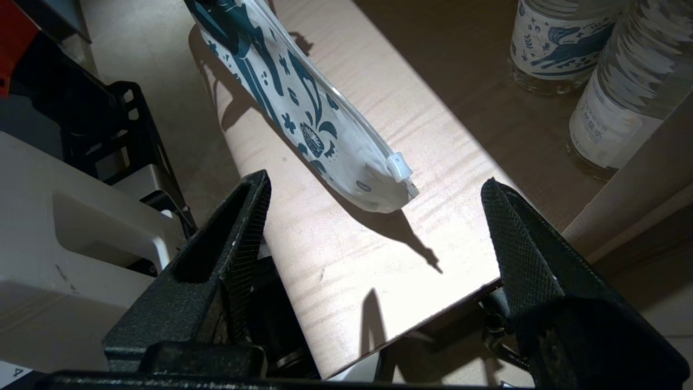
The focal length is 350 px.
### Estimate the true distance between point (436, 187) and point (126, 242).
0.350 metres

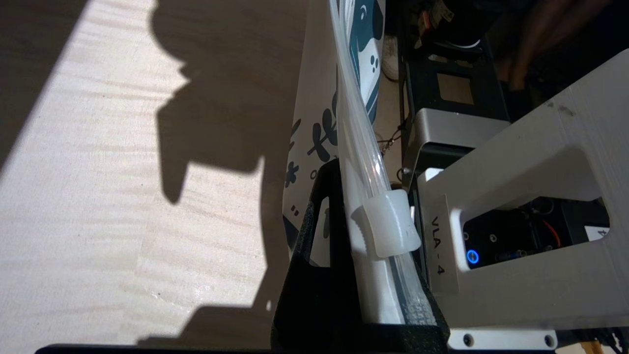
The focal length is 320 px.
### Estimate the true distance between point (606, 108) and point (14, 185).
0.342 metres

